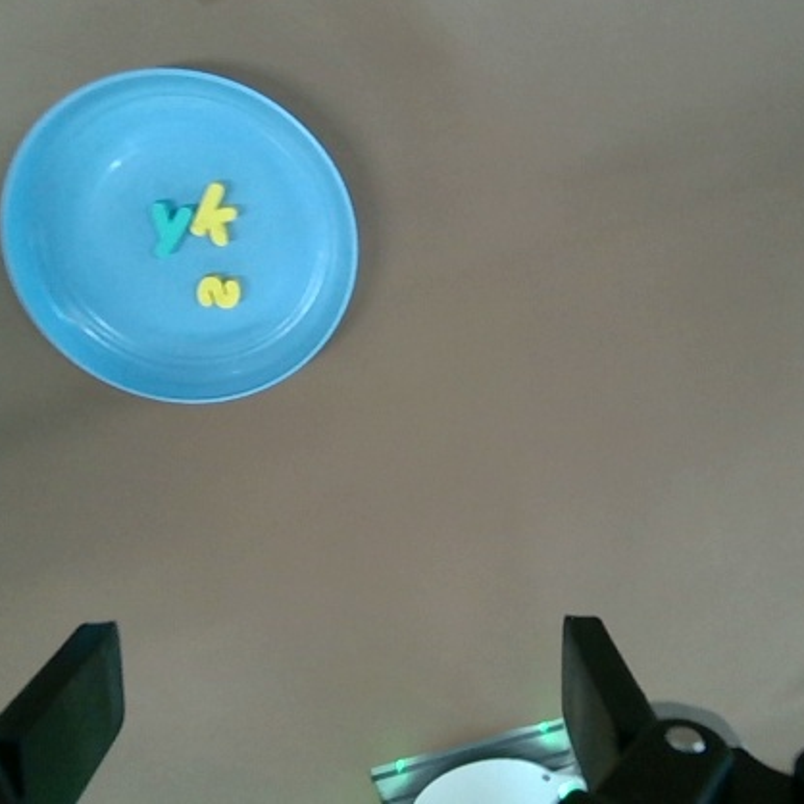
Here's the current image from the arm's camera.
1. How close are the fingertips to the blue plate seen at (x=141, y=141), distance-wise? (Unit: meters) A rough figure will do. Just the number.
0.33
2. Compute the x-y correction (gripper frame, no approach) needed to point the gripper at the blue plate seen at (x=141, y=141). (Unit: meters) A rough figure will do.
left by 0.13, up by 0.16
